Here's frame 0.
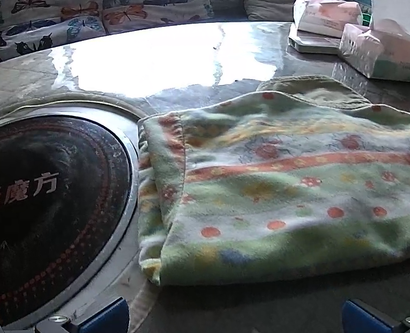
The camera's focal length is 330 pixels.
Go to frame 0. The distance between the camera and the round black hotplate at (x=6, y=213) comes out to 21 cm.
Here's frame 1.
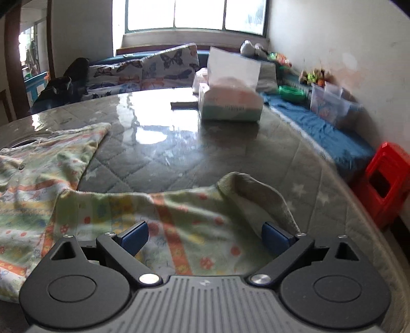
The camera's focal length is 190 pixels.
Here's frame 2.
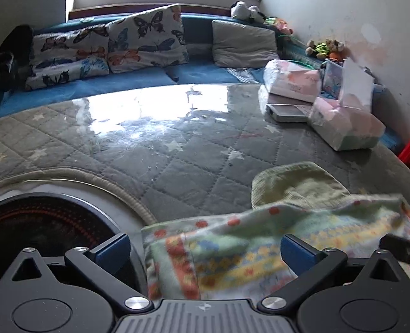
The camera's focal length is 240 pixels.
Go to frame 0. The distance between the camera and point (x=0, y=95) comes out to 35 cm.
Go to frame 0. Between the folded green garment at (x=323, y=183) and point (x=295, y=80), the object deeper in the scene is point (x=295, y=80).
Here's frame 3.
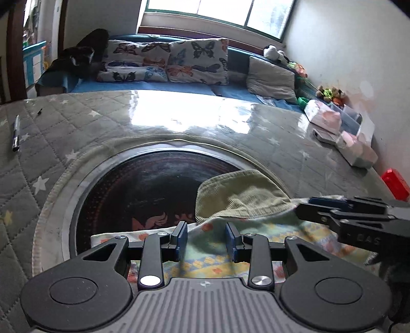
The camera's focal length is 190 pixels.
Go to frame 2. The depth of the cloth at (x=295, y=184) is 23 cm.
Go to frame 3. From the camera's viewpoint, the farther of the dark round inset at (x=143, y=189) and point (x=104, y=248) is the dark round inset at (x=143, y=189).
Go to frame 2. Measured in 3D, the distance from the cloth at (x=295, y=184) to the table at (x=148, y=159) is 16 cm.
